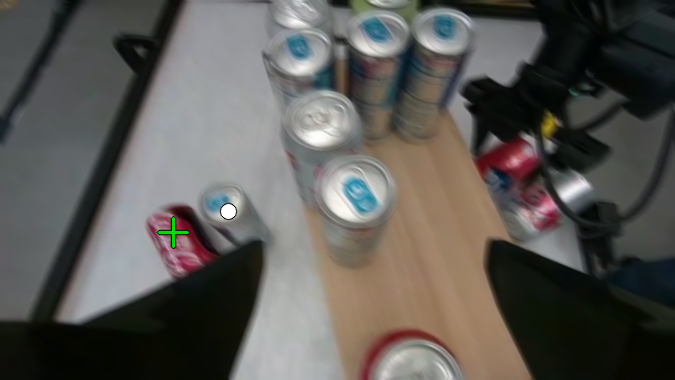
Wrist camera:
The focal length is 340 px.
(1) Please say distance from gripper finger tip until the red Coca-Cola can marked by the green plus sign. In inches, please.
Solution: About 15 inches.
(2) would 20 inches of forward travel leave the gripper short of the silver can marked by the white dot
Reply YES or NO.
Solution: NO.
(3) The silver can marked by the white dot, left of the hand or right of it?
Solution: Left.
